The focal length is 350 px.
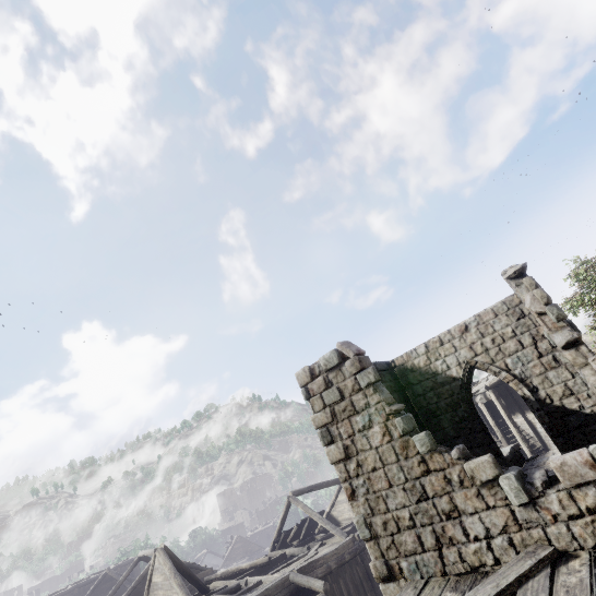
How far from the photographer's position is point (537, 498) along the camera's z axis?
6586 millimetres

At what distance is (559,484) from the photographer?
6.49 meters

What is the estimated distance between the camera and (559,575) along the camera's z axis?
5.74 m

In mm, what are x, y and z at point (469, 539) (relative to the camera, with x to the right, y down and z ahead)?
(3274, 4637, 7140)

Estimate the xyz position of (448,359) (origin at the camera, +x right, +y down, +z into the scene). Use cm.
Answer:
(534, 221, 1295)

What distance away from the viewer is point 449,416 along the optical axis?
12.8 m

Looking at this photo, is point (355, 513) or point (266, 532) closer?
point (355, 513)

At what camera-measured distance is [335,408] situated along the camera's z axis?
30.1 feet

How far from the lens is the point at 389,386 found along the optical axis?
509 inches

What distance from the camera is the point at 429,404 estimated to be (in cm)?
1318

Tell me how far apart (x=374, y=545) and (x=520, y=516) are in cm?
316

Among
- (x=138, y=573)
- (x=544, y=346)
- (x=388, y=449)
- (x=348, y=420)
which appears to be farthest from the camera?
(x=138, y=573)

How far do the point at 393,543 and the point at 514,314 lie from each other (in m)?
7.94

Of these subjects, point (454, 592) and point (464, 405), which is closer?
point (454, 592)

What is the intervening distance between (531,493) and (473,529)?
133 centimetres

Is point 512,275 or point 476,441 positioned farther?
point 476,441

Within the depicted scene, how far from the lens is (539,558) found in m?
6.05

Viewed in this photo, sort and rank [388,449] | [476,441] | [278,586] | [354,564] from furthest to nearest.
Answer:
[354,564], [278,586], [476,441], [388,449]

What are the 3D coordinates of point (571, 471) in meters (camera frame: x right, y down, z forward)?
(4.60, 2.92, 6.32)

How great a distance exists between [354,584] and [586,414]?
51.6 ft

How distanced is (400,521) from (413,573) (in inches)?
37.0

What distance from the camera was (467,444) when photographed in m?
12.3

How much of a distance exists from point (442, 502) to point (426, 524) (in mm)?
618
